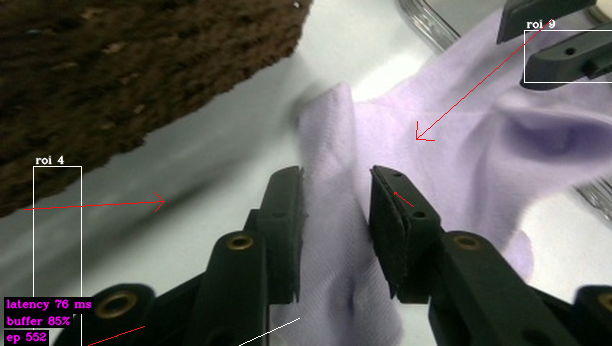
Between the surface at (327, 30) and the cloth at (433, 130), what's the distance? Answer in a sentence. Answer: My estimate is 0.073 m.
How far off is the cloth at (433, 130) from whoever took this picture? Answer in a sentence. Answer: The cloth at (433, 130) sits about 0.134 m away.
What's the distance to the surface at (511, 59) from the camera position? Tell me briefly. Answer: Roughly 0.161 m.
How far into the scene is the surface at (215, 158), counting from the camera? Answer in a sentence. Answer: It's about 0.121 m away.
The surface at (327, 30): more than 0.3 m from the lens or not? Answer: No.
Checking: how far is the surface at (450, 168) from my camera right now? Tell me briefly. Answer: 0.127 m.
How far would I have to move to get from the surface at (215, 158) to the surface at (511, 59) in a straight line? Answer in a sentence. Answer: It comes to 0.157 m.
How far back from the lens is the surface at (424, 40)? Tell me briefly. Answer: 0.173 m.
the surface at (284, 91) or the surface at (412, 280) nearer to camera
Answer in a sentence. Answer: The surface at (412, 280) is the nearer one.
